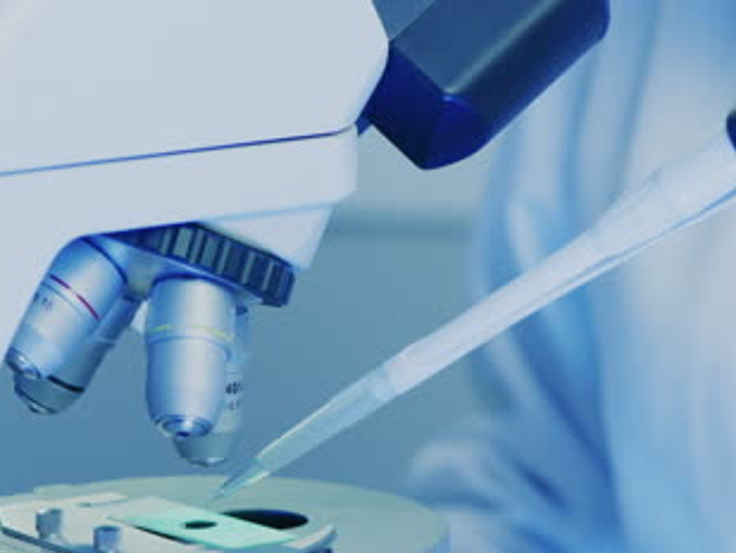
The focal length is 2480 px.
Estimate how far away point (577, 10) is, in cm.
57.6
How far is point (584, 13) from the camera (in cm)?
57.9
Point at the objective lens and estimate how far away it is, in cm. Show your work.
Pixel: (189, 353)
Endpoints: (182, 437), (194, 280)
Size in pixels = sqrt((194 - 182)**2 + (437 - 280)**2) = 157 px
True size ~ 3.6 cm
Distance = focal length * true size / size in pixels = 2480 * 3.6 / 157 = 56.9 cm
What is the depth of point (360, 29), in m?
0.55
